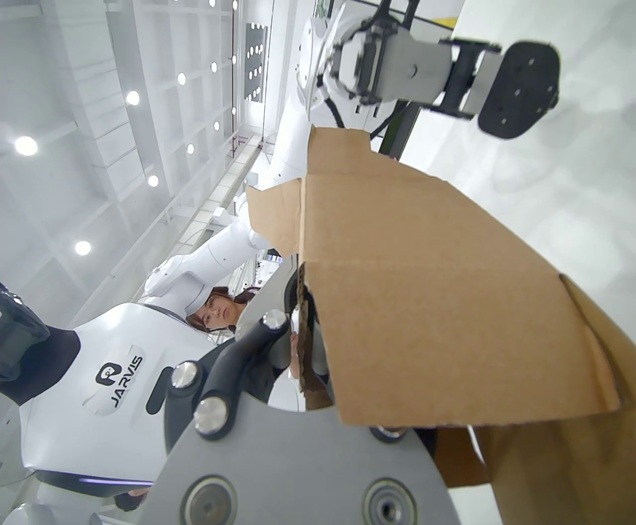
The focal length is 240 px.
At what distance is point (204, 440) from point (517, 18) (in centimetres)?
45.7

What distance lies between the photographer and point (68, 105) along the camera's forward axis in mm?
3158

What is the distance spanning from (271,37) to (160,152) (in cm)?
339.7

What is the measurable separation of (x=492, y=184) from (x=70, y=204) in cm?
524.4

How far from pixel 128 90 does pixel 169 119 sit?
783 mm

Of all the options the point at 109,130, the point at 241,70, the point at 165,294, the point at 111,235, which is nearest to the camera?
the point at 165,294

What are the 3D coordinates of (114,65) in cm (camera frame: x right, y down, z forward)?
(-320.5, -296.3, 342.3)

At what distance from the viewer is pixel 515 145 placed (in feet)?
0.806

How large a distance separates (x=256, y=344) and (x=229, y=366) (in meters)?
0.011

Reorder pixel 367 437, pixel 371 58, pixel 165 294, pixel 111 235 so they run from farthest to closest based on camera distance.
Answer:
1. pixel 111 235
2. pixel 165 294
3. pixel 371 58
4. pixel 367 437

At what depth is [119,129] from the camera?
3.777 meters

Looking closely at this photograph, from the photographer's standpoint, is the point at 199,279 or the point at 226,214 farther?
the point at 226,214

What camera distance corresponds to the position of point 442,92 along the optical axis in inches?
6.74

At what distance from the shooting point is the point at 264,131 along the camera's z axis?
6149 mm

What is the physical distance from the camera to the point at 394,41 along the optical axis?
14.6cm

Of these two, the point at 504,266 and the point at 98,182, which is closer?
the point at 504,266

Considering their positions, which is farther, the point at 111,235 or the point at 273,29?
the point at 273,29

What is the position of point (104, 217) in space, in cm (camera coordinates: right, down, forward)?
(-370.7, -58.2, 395.4)

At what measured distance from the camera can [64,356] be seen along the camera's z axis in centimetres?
33.6

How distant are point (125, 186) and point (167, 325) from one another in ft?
16.543

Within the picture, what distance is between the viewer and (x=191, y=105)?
493.7 centimetres

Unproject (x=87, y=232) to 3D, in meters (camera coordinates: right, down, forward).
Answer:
(-3.825, -0.297, 3.746)

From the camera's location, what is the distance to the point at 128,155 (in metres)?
4.034
